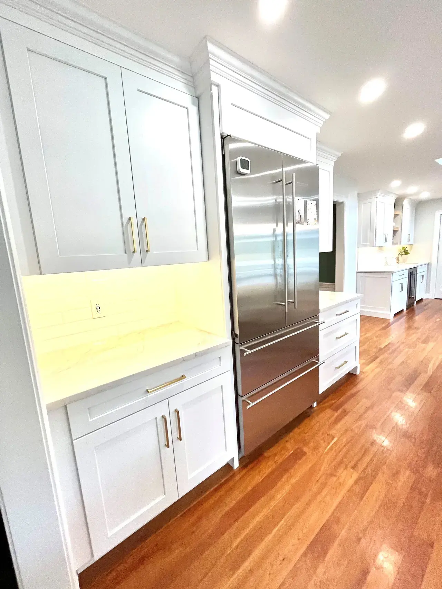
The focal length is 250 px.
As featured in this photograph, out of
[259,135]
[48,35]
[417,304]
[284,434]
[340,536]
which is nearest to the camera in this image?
[48,35]

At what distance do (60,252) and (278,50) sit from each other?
5.01ft

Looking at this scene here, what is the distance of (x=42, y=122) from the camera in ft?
3.20

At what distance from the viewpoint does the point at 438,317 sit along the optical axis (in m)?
4.81

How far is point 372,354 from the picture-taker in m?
3.36

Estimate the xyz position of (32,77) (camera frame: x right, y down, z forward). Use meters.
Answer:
(-0.72, -0.83, 0.94)

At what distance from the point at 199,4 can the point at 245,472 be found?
2525 millimetres

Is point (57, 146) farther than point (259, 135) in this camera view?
No

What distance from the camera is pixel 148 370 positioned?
1165mm

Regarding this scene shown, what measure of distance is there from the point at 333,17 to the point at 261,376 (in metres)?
1.94

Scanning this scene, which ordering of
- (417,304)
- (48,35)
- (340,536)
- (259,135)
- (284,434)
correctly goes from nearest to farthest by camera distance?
1. (48,35)
2. (340,536)
3. (259,135)
4. (284,434)
5. (417,304)

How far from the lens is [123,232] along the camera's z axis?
3.95 ft

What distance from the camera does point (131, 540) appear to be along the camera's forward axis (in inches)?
50.8

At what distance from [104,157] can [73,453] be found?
1.28 meters

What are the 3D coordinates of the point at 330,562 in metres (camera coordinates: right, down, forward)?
(0.51, 1.25, 1.15)

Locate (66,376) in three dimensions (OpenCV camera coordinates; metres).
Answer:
(-0.70, 0.37, 1.12)

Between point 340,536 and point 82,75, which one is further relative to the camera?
point 340,536

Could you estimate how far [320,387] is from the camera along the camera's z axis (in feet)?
7.49

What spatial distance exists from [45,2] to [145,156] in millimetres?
595

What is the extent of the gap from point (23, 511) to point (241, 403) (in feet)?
3.67

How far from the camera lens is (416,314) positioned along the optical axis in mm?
5086

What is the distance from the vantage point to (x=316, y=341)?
209cm

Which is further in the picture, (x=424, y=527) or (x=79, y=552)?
(x=424, y=527)
